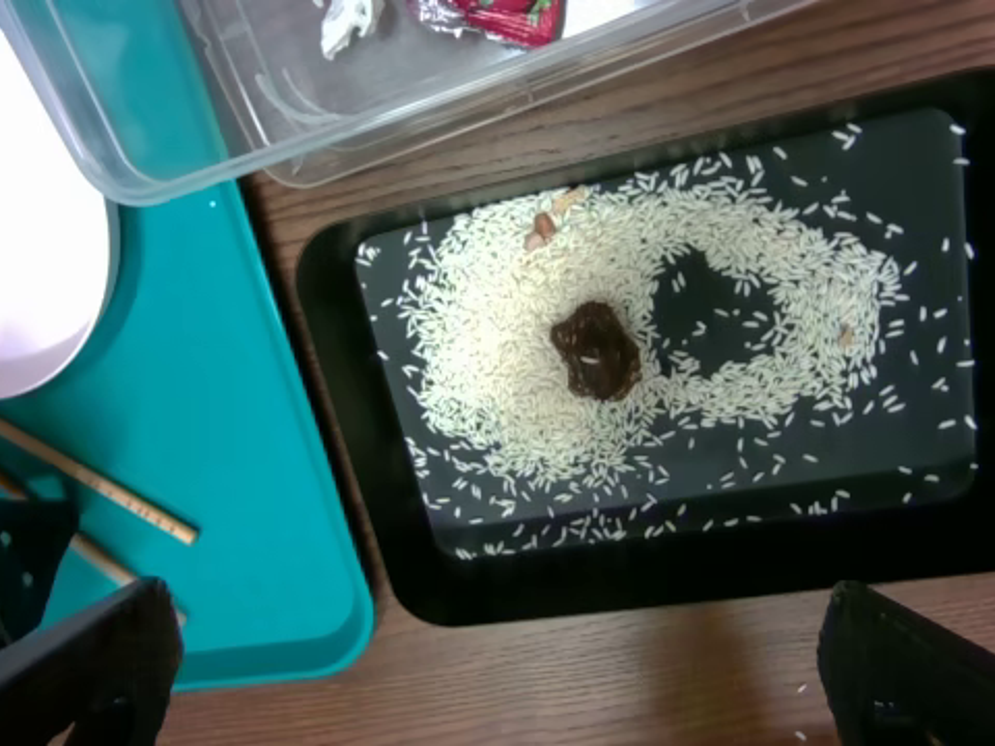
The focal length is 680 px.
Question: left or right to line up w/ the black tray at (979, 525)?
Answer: Right.

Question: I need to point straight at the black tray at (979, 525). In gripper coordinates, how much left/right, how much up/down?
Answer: You'd move 20.6 cm to the right and 10.8 cm down.

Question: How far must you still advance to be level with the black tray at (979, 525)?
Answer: Still 16.2 cm.

